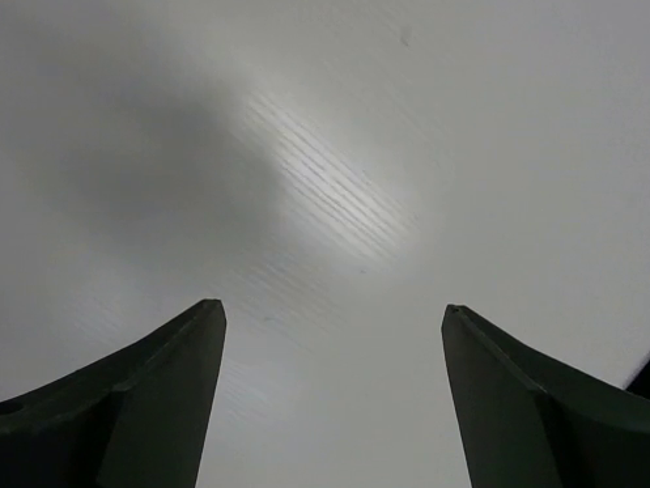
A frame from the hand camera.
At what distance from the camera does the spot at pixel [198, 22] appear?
about 27.7 cm
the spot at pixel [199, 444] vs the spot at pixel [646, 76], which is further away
the spot at pixel [646, 76]
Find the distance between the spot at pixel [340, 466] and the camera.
about 36.7 cm
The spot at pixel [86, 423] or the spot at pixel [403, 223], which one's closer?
the spot at pixel [86, 423]
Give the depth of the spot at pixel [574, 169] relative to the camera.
about 34.7 cm
